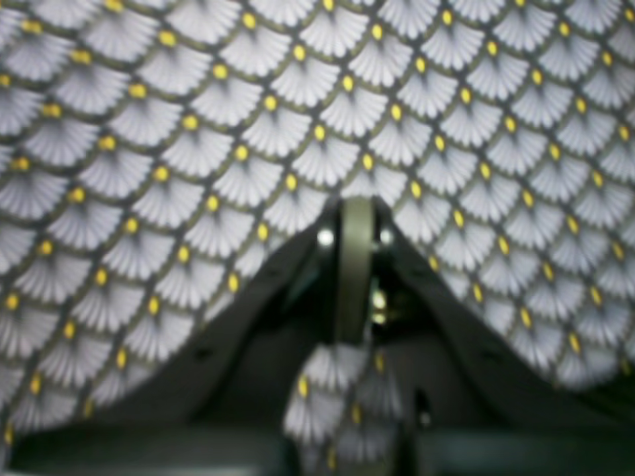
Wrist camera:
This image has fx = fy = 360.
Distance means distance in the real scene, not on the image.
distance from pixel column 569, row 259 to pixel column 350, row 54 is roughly 145 mm
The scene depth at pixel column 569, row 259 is 167 mm.
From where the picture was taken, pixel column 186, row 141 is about 168 mm away.
